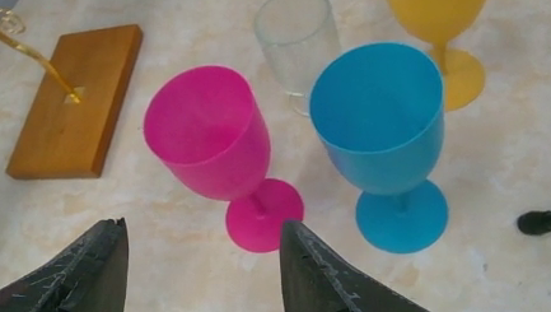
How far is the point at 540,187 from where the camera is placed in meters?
0.463

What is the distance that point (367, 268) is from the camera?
462mm

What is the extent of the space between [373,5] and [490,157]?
222 millimetres

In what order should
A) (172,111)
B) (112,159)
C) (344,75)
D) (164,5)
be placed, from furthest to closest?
(164,5) → (112,159) → (172,111) → (344,75)

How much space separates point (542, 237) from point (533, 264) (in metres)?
0.023

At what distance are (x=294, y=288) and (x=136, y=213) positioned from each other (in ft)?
1.485

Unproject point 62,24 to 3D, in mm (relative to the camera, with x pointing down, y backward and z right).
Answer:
(-187, -753, -303)

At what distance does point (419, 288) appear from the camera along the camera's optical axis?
1.455 ft

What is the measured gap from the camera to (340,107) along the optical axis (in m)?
0.381

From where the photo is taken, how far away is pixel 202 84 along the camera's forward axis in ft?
1.326

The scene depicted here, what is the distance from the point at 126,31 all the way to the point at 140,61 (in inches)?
1.78

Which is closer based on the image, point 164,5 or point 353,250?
point 353,250

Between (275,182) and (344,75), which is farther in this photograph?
(275,182)

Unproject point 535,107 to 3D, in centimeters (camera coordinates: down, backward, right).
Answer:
(-4.2, -50.1, 22.2)

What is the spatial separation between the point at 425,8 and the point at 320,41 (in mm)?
88

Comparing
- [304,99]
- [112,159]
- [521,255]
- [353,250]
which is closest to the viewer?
[521,255]

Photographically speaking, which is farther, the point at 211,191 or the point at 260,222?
the point at 260,222

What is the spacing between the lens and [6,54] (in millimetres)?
754

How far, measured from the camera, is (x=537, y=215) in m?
0.428

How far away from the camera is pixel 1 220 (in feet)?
1.943

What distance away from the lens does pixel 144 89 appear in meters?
0.640

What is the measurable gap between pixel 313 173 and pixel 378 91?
0.495 ft

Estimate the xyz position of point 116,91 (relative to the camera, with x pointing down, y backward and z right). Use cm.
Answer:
(-7.5, -62.5, -18.6)
